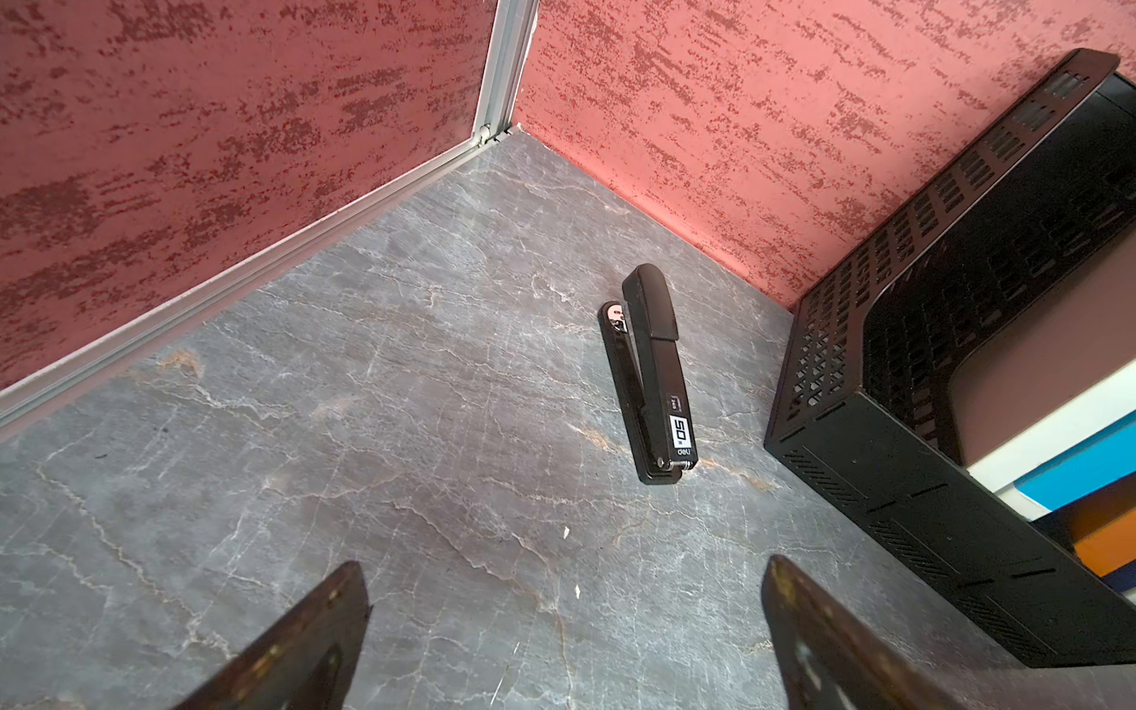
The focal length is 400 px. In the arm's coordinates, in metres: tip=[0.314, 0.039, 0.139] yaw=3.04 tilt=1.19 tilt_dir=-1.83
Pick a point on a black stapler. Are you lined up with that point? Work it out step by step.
Black stapler: pixel (641, 329)
Where the gripper would land if lowered vertically: (461, 639)
Gap right in the picture ≈ 0.092 m
Gap up in the picture ≈ 0.174 m
Picture right, in the arm's axes = (cos(yaw), sin(yaw)) = (cos(3.04), sin(3.04)) = (-0.995, 0.101)
Picture up, in the arm's axes = (-sin(yaw), cos(yaw)) = (-0.101, -0.995)
Move = gap right × picture right + gap up × picture up = 0.092 × (-0.995, 0.101) + 0.174 × (-0.101, -0.995) = (-0.109, -0.164) m
Target = tip + move = (0.314, 0.039) + (-0.109, -0.164) = (0.205, -0.125) m
Length of the move = √((-0.109)² + (-0.164)²) = 0.197 m
Lined up (within 0.02 m)? 0.197 ≥ 0.02, so no
